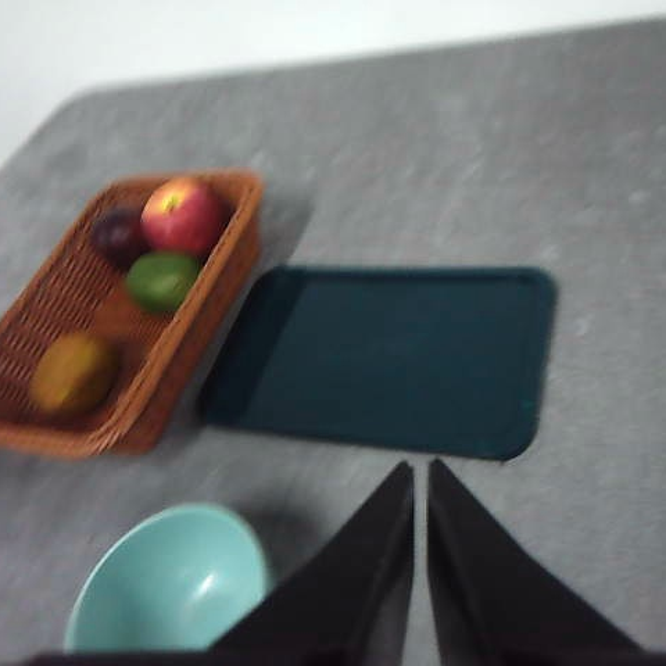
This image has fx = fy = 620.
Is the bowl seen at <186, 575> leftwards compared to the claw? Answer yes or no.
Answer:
yes
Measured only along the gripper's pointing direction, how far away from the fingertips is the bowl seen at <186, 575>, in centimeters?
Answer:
around 21.2cm
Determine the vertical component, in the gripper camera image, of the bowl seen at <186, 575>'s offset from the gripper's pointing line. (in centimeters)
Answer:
21.6cm down
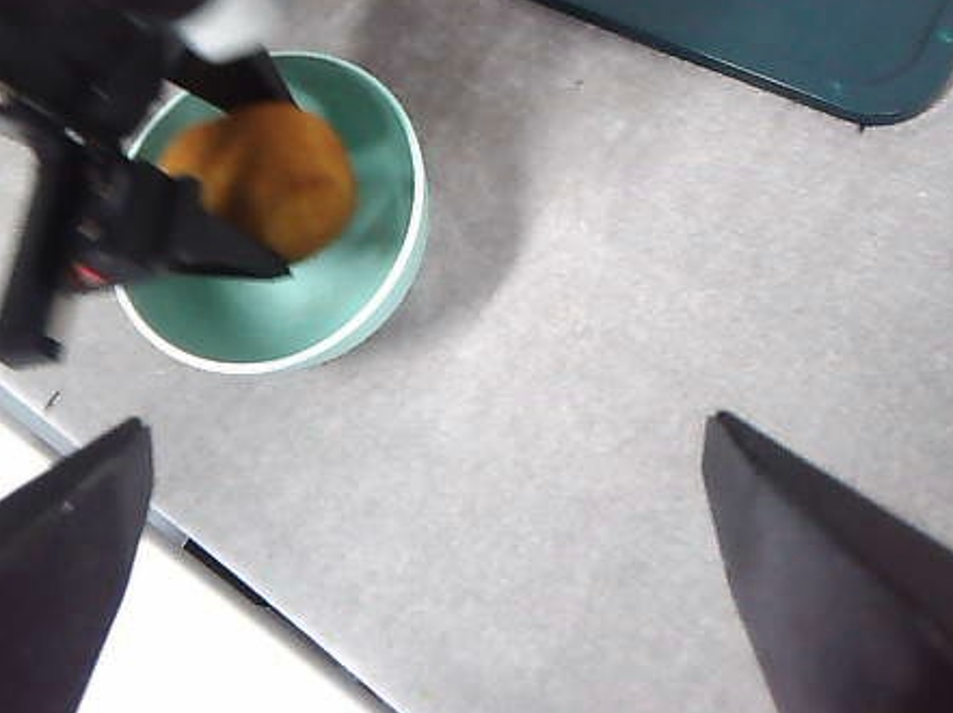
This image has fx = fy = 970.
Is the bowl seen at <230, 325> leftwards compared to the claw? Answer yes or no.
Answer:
yes
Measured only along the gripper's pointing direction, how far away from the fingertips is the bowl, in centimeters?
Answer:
around 20.6cm
